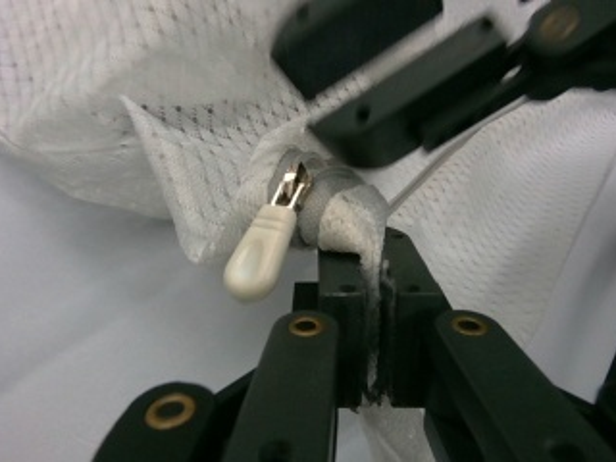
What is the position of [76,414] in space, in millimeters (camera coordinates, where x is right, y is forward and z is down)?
(-73, 133, 58)

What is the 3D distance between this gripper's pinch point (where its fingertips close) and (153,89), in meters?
0.097

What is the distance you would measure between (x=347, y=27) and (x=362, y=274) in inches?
2.53

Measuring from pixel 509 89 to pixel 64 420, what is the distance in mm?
155

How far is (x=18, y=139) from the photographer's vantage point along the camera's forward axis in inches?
5.81

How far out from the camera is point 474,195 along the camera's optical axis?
8.73 inches

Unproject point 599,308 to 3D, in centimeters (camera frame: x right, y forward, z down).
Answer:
(15.1, 20.8, 4.0)

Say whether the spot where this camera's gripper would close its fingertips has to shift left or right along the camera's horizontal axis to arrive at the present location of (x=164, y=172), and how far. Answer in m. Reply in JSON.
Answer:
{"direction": "left", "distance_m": 0.055}

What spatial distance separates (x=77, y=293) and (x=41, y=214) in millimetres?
39

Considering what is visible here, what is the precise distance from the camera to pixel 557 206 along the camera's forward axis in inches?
9.30

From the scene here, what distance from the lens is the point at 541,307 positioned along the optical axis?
19.8cm

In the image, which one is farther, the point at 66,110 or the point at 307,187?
the point at 66,110

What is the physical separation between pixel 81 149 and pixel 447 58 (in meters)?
0.119

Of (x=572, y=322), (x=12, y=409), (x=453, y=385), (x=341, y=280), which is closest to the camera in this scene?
(x=453, y=385)

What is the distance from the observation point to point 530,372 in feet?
0.184

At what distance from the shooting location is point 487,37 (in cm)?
8.1

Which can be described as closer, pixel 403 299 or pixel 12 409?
pixel 403 299

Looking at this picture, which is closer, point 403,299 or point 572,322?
point 403,299

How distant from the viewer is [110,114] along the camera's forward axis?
0.466 ft

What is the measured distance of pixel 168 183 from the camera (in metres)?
0.119

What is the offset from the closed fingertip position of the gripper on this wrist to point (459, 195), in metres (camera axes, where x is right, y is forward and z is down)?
(0.065, 0.104, -0.026)

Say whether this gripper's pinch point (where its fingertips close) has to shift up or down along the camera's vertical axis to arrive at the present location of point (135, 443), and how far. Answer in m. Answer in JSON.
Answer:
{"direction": "down", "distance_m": 0.018}

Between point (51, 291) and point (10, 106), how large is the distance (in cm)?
7.3

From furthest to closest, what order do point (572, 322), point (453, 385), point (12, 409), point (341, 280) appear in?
point (572, 322), point (12, 409), point (341, 280), point (453, 385)

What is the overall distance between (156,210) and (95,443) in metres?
0.083

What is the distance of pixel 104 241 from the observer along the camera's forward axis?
0.169 m

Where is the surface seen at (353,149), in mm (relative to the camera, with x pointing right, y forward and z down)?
(11, 97, -19)
